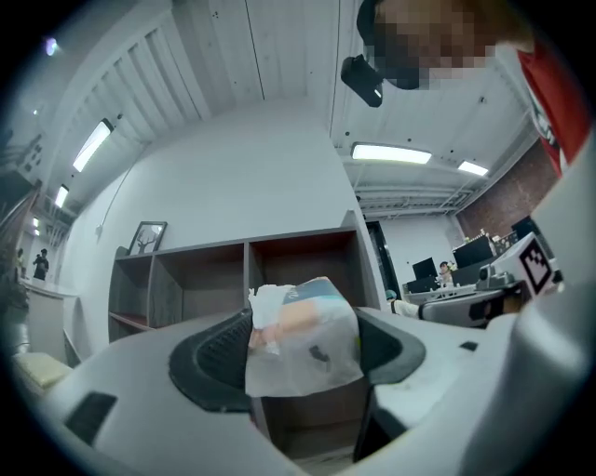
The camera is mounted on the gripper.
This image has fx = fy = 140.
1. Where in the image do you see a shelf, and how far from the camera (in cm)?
(232,269), 41 cm
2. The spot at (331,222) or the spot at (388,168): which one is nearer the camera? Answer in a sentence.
The spot at (331,222) is nearer the lens.
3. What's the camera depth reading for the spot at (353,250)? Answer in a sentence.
Its depth is about 33 cm.
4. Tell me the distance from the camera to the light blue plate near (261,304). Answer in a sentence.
I'd need a view that shows the light blue plate, and this one doesn't.
